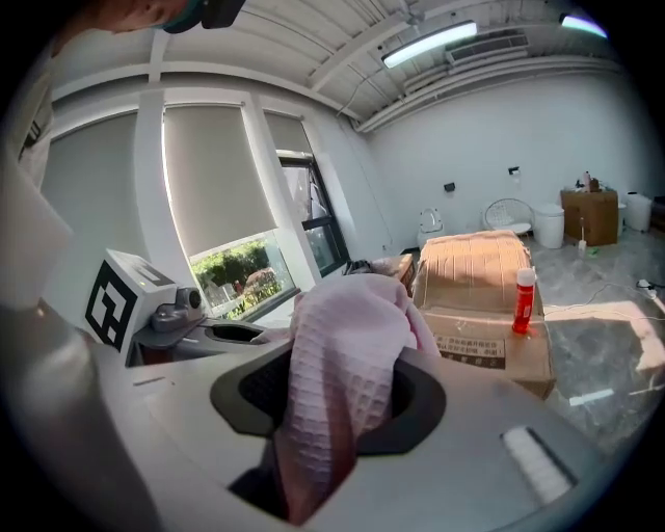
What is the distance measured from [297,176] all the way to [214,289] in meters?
1.61

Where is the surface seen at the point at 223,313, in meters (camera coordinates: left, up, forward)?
(0.920, -0.433, 1.165)

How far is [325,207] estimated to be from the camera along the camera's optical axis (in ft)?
6.63

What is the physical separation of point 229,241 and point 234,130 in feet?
3.64

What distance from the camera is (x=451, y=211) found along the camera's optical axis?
7.415 feet

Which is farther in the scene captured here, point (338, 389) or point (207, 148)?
point (207, 148)

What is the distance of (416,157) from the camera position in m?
2.29

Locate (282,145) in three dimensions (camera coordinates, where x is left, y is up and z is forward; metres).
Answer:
(0.556, 1.332, 1.505)

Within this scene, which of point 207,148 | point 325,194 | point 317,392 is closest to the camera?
point 317,392

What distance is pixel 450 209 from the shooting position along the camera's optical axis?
2.26m

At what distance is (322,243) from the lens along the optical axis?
2106 mm

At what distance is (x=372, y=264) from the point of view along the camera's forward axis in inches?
40.00

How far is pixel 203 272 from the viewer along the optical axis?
1.08 meters

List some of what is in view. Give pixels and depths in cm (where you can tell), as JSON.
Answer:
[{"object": "cloth", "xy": [342, 353], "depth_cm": 7.0}, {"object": "red bottle", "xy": [524, 302]}]

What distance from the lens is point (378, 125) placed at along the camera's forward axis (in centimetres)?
229.7

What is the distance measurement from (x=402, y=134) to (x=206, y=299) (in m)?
3.71

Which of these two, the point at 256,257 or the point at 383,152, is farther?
the point at 383,152

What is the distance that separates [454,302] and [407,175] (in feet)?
9.12
